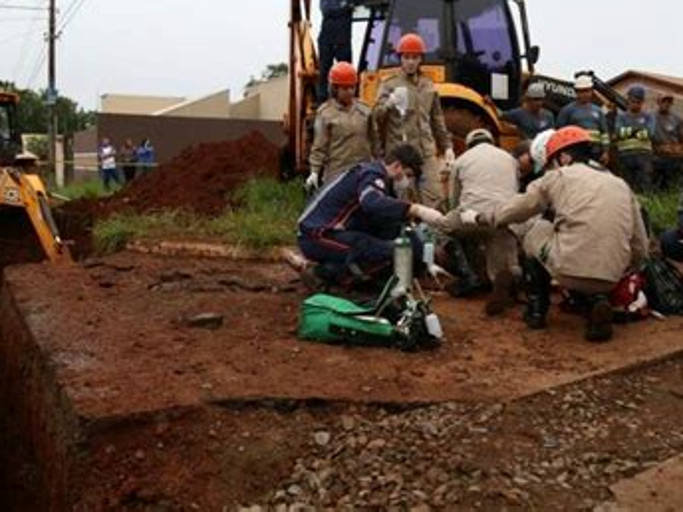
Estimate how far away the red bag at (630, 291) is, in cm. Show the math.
Endpoints: (630, 271), (630, 318)
Real size ≈ 29.2 cm
Size in pixels = 318 − 271 = 47 px
Focal length ≈ 840 px
Depth = focal length × real size ÷ size in pixels = 840 × 29.2 ÷ 47 = 521.9 cm
